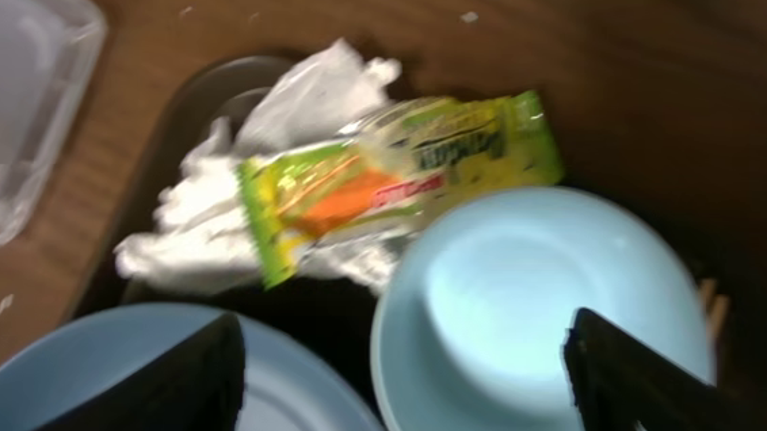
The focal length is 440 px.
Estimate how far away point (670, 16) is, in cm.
22.6
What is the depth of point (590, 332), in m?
0.09
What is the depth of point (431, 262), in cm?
18.5
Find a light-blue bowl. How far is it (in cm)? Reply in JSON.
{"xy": [535, 252], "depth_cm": 19.4}
